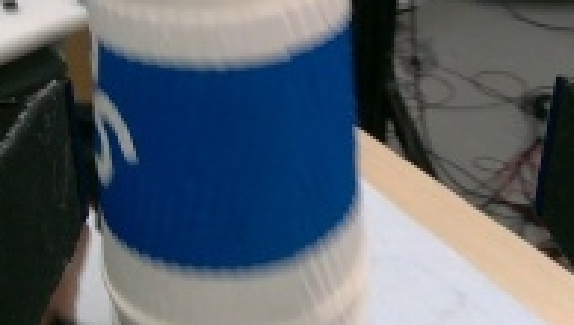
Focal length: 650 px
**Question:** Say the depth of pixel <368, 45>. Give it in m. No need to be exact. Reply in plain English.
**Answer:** About 1.4 metres.

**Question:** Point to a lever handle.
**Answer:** I don't see any lever handle in this image.

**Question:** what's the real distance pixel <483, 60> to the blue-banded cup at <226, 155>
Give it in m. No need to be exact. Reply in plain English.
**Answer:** They're about 2.2 metres apart.

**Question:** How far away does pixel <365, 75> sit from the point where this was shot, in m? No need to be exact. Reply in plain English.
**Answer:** About 1.4 metres from the camera.

